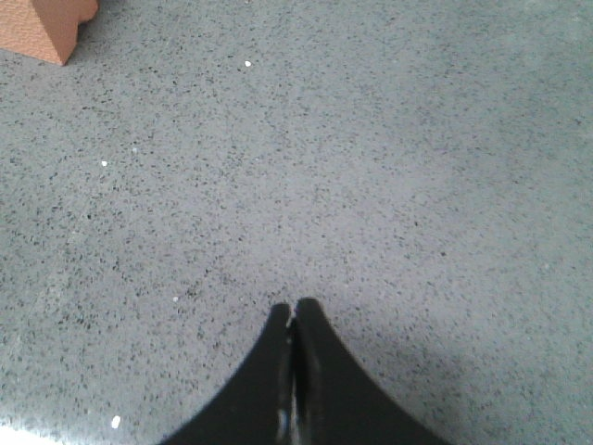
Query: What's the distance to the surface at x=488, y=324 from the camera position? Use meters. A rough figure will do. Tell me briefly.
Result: Seen from the camera, the surface at x=488, y=324 lies at a depth of 0.29 meters.
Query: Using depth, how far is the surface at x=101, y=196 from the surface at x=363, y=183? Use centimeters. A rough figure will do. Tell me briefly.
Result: Going straight from the surface at x=101, y=196 to the surface at x=363, y=183 covers 18 centimeters.
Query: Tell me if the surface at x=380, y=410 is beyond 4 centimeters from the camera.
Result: Yes
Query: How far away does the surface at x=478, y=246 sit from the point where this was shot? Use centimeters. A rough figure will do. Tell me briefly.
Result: The depth of the surface at x=478, y=246 is 32 centimeters.
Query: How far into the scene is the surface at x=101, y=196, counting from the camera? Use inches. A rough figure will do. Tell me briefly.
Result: From where the picture was taken, the surface at x=101, y=196 is about 12 inches away.
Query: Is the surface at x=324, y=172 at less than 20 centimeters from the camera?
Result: No
